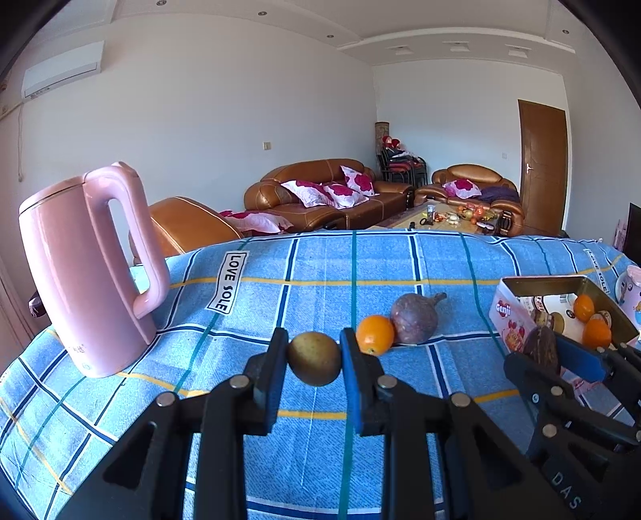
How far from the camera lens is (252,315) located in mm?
264

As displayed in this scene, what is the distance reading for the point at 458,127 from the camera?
290.3 cm

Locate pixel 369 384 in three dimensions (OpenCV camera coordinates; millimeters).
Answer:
(20, 40, 80)

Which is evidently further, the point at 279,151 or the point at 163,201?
the point at 279,151

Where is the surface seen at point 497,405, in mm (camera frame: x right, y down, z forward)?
(147, 106, 133)

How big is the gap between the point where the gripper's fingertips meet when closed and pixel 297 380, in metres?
0.09

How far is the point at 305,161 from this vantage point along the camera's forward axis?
9.198ft

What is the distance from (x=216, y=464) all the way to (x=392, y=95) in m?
4.79

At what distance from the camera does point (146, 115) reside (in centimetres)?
136.5

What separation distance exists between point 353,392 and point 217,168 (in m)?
2.41

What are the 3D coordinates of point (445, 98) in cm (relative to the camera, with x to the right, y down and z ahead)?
(215.8, -285.9, 279.6)

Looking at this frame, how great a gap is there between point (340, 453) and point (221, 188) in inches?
94.44

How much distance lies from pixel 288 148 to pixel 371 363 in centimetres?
291.8

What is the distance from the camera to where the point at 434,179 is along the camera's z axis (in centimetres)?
316.9

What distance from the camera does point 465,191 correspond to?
2613 mm

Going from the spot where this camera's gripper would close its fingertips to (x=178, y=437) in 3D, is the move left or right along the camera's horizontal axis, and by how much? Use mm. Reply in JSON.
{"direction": "left", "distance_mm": 42}

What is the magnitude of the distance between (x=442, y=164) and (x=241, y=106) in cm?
315.7

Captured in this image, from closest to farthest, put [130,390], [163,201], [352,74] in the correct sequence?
[130,390]
[163,201]
[352,74]

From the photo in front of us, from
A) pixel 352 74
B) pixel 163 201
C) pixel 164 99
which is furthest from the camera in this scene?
pixel 352 74

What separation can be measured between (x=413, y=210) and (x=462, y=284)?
1.84m

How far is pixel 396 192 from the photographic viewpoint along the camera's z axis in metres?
2.96

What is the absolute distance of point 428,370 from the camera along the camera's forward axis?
0.611ft

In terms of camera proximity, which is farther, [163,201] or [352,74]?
[352,74]

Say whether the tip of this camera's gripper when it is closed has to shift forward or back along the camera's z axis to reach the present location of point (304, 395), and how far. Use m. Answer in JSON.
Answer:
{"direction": "forward", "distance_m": 0.050}

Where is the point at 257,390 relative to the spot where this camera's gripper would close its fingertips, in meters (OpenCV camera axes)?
(-0.019, 0.005, -0.055)

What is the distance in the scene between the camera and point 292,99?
94.52 inches

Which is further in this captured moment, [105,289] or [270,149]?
[270,149]
